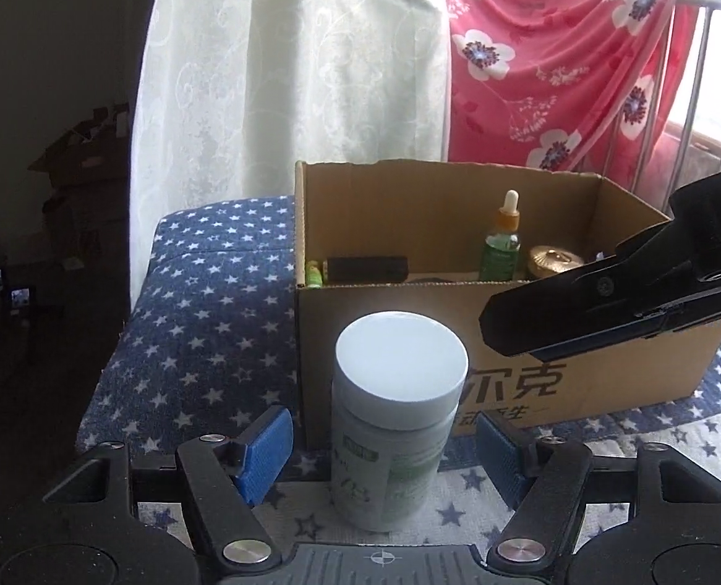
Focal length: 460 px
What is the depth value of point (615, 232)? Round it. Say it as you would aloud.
Forty centimetres

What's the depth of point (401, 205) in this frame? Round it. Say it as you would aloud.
Forty-one centimetres

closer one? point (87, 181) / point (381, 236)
Point (381, 236)

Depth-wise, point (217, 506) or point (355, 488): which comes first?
Point (217, 506)

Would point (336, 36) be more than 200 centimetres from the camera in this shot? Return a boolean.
False

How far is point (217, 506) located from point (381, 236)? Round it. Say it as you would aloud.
Thirty-seven centimetres

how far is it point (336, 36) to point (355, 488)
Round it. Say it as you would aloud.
One hundred six centimetres

